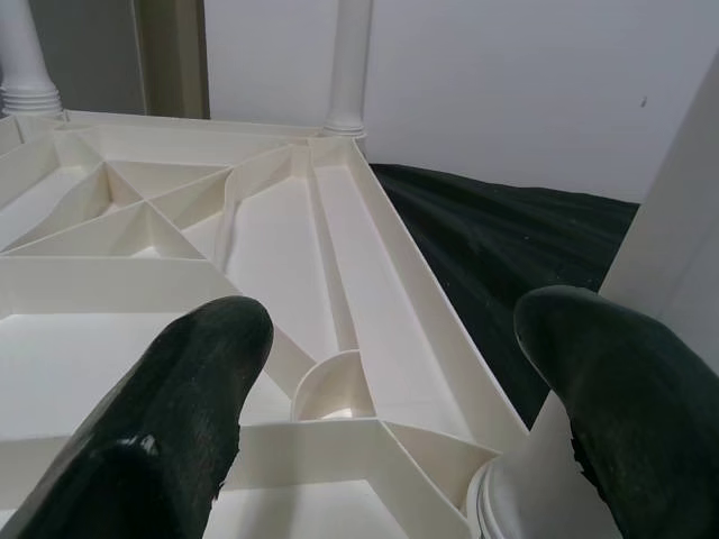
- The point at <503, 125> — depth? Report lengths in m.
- Approx. 0.485 m.
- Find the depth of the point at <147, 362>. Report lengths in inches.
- Approx. 2.7 in.
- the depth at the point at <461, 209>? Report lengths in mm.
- Approx. 419 mm.
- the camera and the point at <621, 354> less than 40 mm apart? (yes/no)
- No.
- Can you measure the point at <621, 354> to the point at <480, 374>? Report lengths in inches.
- Approx. 4.1 in.
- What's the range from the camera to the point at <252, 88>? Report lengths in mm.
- Approx. 489 mm.
